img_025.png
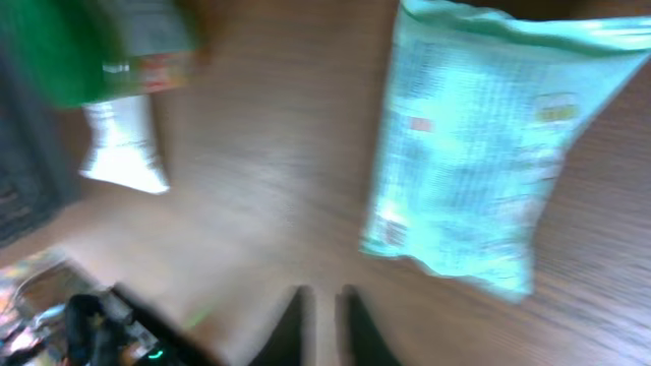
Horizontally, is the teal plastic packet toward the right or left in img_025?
Right.
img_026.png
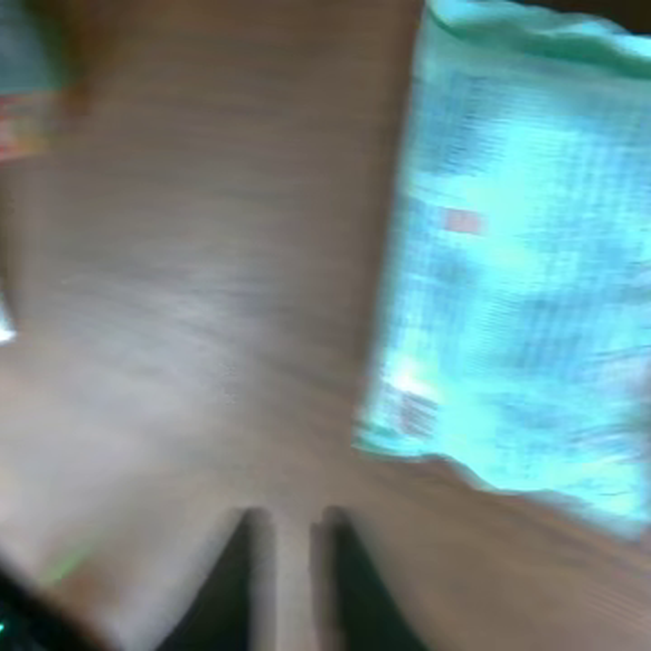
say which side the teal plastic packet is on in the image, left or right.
Right.
